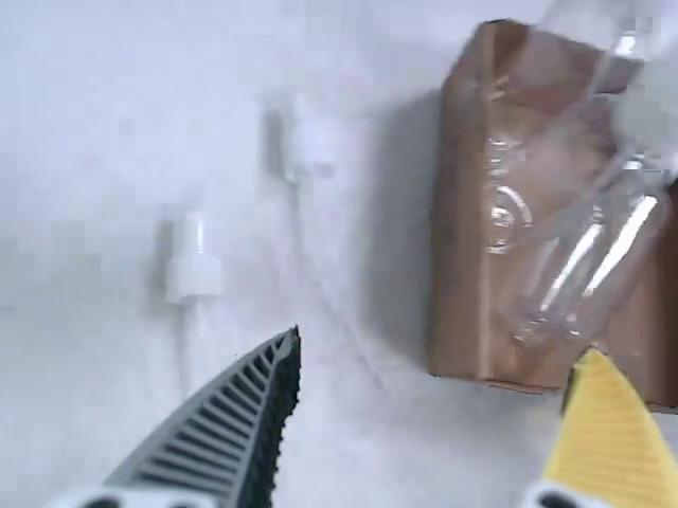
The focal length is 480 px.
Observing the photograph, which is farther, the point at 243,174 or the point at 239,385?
the point at 243,174

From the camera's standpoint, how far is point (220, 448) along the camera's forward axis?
3.36 inches

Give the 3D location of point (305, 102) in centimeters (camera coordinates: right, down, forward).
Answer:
(-1.7, -7.5, 23.5)

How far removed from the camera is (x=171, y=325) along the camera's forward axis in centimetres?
20.2

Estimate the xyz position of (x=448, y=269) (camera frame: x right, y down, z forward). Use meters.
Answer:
(0.046, 0.006, 0.204)

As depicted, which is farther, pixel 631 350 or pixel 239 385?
pixel 631 350

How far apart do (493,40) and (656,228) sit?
13.8cm

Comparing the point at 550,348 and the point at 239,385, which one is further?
the point at 550,348

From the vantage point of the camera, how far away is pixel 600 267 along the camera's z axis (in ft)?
0.807

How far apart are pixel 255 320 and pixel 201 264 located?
0.110 ft

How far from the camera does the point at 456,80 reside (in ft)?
0.747

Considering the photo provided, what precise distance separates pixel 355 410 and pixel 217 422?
12.6cm

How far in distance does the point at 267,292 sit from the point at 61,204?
94 mm

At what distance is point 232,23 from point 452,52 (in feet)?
0.379

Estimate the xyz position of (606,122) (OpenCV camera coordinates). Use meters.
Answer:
(0.148, -0.074, 0.267)

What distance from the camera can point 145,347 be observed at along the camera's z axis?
0.650 feet

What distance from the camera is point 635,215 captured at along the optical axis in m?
0.257

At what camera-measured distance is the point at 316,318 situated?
0.214 metres

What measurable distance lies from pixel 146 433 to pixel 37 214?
0.334 ft

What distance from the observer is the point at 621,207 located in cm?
25.6

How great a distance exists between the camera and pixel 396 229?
230 millimetres
